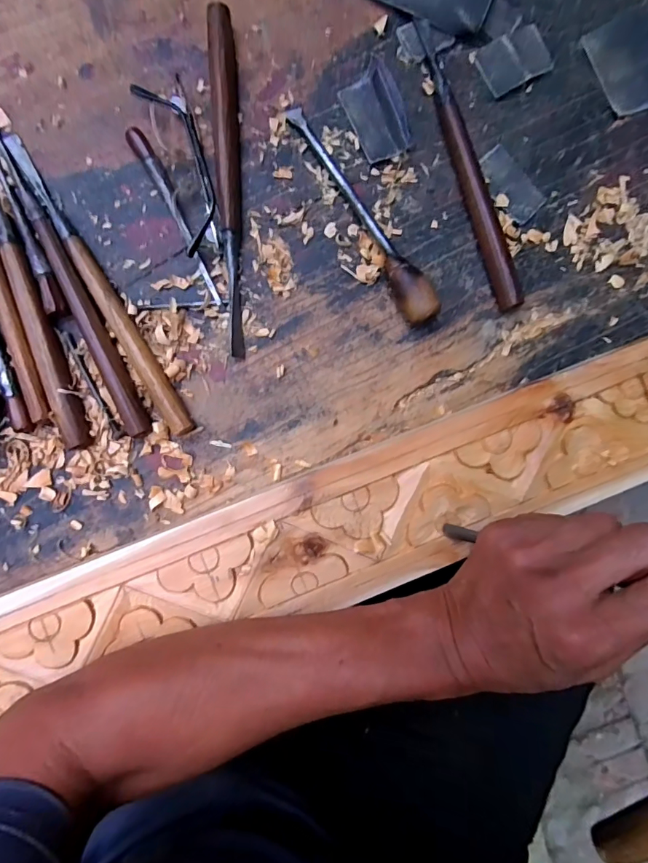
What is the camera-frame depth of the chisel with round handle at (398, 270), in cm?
33.1
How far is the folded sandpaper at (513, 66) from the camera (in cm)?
35.5
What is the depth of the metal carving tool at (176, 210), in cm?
33.0
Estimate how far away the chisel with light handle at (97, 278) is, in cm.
32.4
